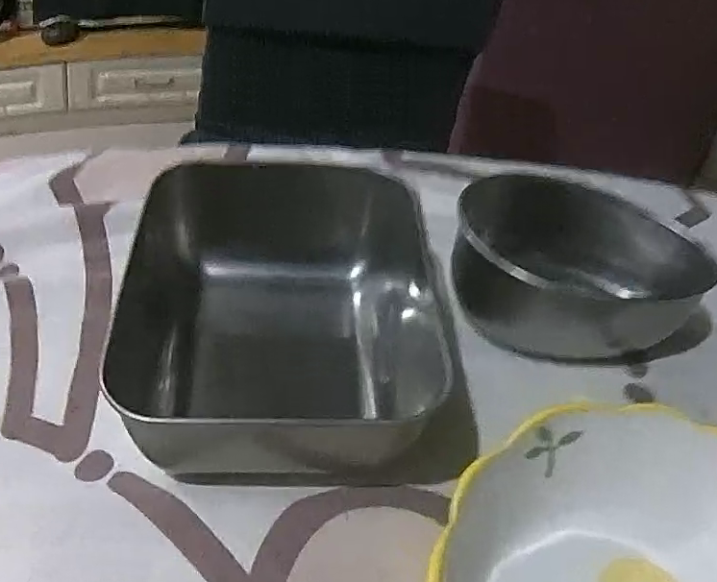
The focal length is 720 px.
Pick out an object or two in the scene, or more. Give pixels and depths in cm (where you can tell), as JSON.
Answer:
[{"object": "large steel rectangular tray", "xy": [276, 324], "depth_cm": 29.6}, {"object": "maroon chair", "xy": [605, 49], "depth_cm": 170.7}, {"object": "round steel bowl", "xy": [575, 278]}, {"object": "dark blue chair", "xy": [347, 19], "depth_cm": 95.5}]

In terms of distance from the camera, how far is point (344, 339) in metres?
0.29

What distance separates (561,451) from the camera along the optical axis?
0.22 meters

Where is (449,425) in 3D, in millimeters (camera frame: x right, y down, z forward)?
(34, 51, 266)

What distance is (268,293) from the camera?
0.31m

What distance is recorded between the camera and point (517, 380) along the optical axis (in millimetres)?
290

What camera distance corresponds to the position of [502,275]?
27.1 cm

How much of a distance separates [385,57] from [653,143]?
4.077 ft

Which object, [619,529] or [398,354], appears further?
[398,354]

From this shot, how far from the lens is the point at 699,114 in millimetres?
1922

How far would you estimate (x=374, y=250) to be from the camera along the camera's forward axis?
31.3 centimetres

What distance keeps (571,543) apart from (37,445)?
0.19 meters

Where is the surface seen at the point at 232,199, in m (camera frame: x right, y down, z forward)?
(-0.054, -0.040, 0.304)

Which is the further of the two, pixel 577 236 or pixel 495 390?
pixel 577 236

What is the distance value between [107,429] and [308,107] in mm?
866

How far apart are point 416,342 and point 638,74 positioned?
5.876ft

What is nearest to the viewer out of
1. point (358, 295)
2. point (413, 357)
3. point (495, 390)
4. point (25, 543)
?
point (25, 543)

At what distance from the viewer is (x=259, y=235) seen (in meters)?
0.31
